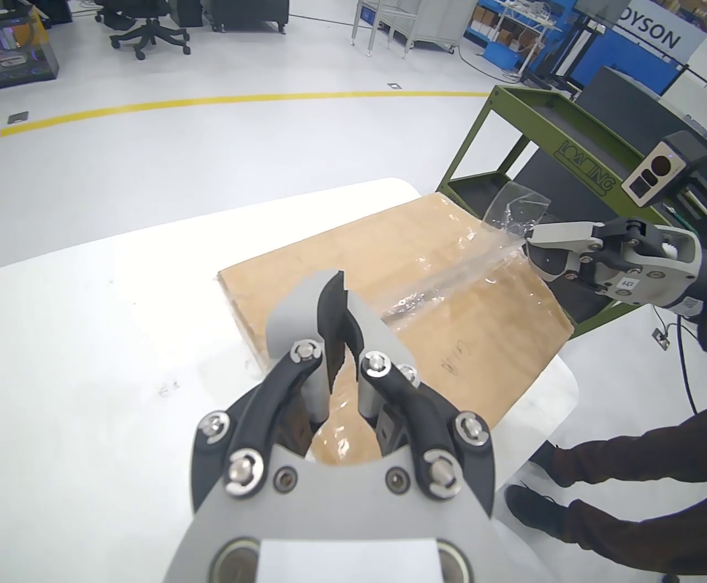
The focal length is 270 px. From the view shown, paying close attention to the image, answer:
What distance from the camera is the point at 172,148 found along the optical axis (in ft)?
4.708

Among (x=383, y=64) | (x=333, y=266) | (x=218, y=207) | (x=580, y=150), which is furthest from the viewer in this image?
(x=383, y=64)

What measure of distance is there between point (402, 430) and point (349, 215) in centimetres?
50.9

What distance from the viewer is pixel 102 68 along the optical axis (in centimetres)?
173.0

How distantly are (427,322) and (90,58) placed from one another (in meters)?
3.157

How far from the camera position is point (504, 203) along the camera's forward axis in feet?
0.794

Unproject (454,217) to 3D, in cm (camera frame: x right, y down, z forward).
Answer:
(14.3, -10.0, 34.1)

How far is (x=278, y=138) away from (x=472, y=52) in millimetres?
4437

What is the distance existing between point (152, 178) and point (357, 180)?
111.9 cm

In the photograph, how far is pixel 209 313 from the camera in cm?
38.4

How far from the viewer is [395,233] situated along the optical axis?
304mm

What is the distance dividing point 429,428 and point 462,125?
9.989ft

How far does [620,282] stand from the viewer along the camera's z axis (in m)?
0.211

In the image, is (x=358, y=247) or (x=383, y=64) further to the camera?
(x=383, y=64)

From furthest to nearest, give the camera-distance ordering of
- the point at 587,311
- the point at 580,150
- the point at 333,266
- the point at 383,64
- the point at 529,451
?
1. the point at 383,64
2. the point at 587,311
3. the point at 580,150
4. the point at 529,451
5. the point at 333,266

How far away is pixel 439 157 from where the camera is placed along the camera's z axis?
6.562 feet

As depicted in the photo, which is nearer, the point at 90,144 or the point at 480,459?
the point at 480,459

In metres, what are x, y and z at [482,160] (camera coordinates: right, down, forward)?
(1.099, -1.072, 2.050)

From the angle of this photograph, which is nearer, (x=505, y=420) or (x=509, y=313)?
(x=509, y=313)

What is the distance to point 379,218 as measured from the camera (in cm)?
31.3

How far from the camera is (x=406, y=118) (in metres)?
2.225

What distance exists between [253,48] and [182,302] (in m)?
3.113

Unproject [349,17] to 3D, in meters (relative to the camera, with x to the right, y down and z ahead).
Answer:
(0.068, -3.991, 3.530)
